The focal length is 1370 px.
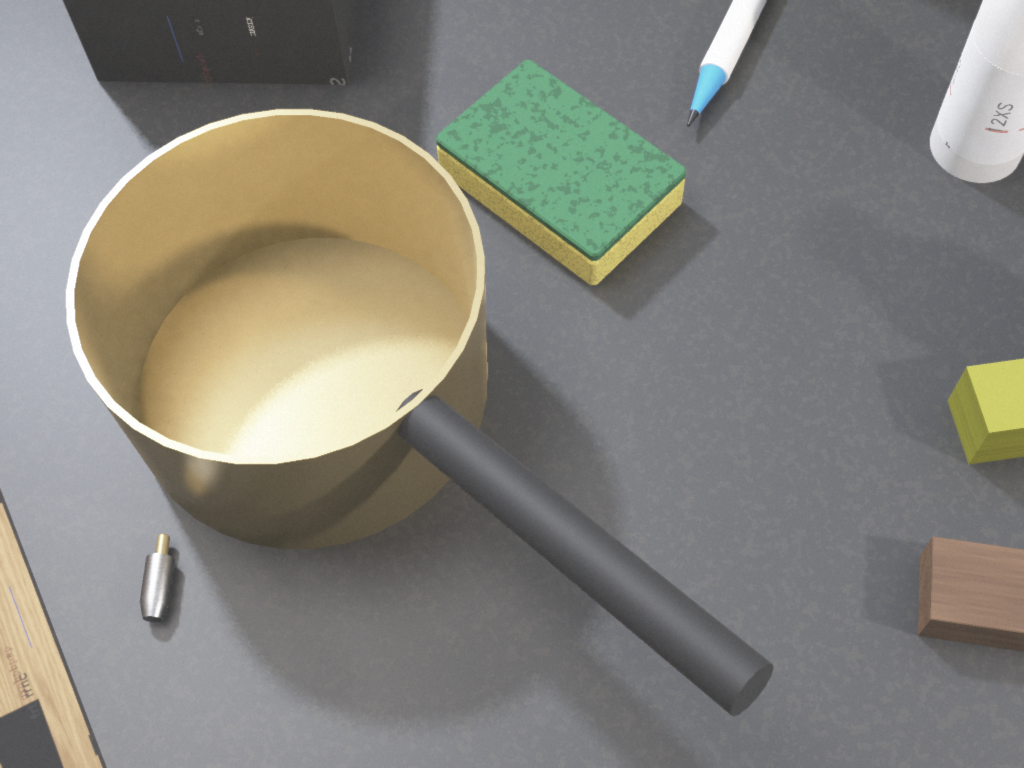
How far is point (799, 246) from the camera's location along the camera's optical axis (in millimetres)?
671

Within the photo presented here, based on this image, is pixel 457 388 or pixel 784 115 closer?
pixel 457 388

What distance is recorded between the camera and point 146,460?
575 mm

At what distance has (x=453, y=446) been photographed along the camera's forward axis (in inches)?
20.30

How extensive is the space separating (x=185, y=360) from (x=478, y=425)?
143mm

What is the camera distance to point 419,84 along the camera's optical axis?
72.5 centimetres

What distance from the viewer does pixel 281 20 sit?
0.683 meters

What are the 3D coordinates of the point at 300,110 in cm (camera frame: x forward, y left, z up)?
(59.7, 9.2, 11.9)

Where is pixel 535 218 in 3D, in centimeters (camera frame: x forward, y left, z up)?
(65.4, -1.1, 7.9)

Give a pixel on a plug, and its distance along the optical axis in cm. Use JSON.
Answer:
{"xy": [157, 581], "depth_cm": 58.5}

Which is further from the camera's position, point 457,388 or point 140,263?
point 140,263

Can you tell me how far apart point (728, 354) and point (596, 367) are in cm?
6.2

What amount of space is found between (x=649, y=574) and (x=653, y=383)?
0.584 ft

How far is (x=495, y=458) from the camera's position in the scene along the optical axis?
50.9 cm

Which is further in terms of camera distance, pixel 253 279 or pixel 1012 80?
pixel 253 279

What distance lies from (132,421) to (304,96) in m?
0.258

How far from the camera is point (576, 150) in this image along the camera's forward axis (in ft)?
2.189

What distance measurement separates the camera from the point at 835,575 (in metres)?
0.592
